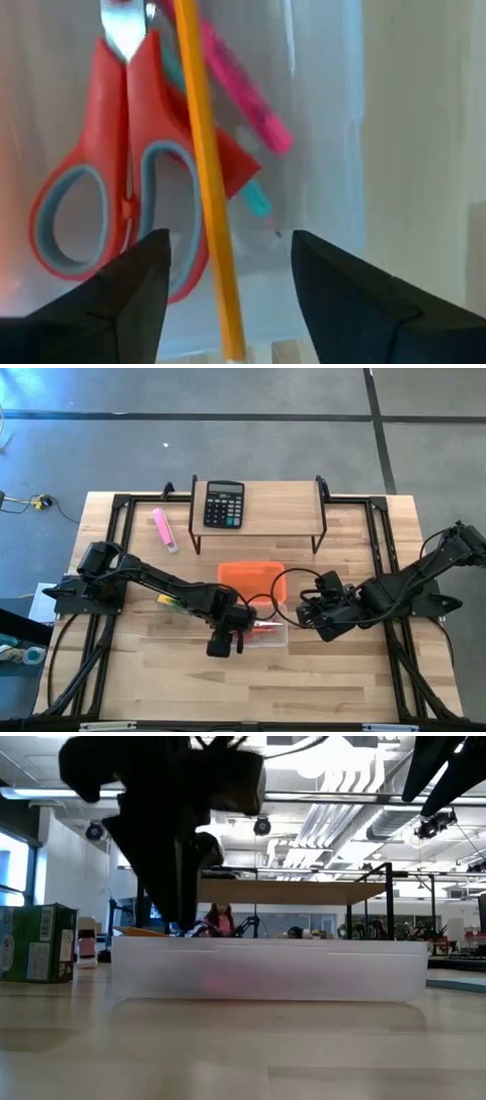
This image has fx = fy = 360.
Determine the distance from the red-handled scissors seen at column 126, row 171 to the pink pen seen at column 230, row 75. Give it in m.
They're about 0.054 m apart.

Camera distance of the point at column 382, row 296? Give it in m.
0.069 m.

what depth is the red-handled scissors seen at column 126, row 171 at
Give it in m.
Roughly 0.126 m from the viewpoint.

